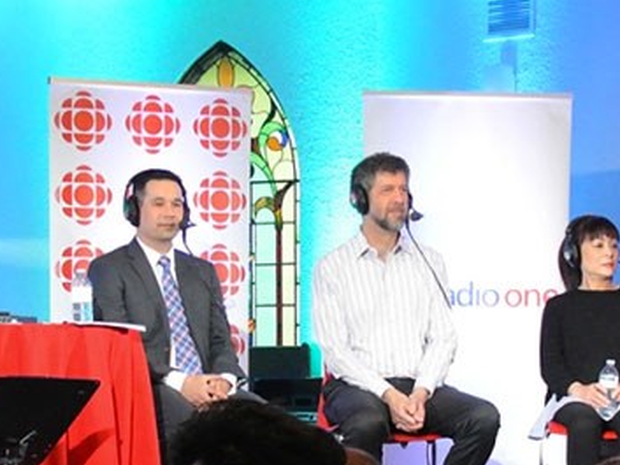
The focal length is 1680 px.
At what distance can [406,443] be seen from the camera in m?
6.20

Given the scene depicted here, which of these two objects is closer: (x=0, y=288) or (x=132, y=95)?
(x=132, y=95)

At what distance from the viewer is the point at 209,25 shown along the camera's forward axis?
9900 mm

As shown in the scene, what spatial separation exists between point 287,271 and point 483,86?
1.67 meters

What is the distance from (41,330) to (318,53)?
4.88 metres

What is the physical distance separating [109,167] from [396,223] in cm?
143

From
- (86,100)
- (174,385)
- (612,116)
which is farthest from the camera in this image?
(612,116)

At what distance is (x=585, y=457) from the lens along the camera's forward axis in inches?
241

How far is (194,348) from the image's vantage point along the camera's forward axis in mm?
6335

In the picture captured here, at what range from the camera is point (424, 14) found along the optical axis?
954 cm

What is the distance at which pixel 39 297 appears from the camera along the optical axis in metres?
9.75

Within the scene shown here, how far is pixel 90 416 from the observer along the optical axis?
531 cm

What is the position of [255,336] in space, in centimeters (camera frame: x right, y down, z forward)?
(-32, 62, 997)

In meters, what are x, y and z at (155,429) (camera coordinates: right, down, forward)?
(-0.51, 0.65, 5.49)

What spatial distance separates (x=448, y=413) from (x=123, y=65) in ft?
14.7

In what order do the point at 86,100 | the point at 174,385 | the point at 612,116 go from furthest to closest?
the point at 612,116 → the point at 86,100 → the point at 174,385

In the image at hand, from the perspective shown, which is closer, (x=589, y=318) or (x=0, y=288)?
(x=589, y=318)

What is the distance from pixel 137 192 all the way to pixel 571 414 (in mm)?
1845

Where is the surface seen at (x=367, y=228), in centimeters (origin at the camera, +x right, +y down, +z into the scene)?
(23, -1, 662)

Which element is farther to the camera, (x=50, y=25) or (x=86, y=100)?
(x=50, y=25)

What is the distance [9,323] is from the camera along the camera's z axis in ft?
17.2

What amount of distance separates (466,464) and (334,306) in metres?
0.81

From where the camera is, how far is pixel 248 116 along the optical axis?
7.62m
